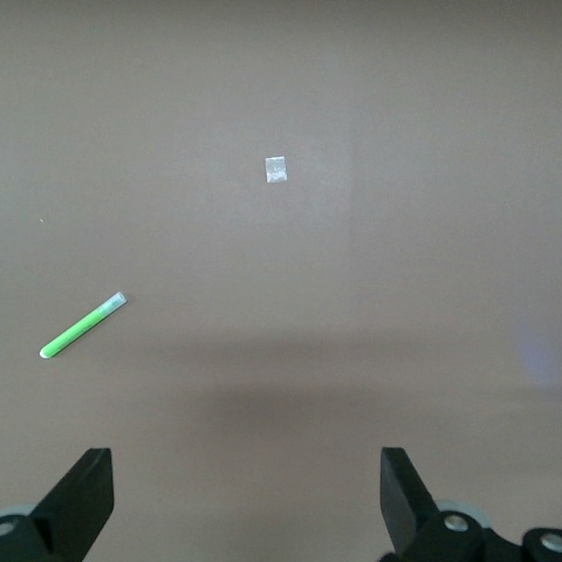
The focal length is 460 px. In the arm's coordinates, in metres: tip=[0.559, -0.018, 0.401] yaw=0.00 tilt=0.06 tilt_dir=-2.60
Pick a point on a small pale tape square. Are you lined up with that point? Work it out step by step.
Small pale tape square: at (274, 164)
Spot straight below the gripper: (285, 296)
Gap right in the image ≈ -0.011 m
Gap up in the image ≈ 0.163 m
Image right, in the arm's axes = (cos(yaw), sin(yaw)) = (cos(0.00), sin(0.00)) = (1.000, 0.000)
Image up, in the arm's axes = (-sin(yaw), cos(yaw)) = (0.000, 1.000)
Move = gap right × image right + gap up × image up = -0.011 × (1.000, 0.000) + 0.163 × (0.000, 1.000) = (-0.011, 0.163) m
Target = tip + move = (0.559, -0.018) + (-0.011, 0.163) = (0.548, 0.145) m
Length of the move = √((-0.011)² + 0.163²) = 0.163 m
Lined up (within 0.02 m)? 0.163 ≥ 0.02, so no
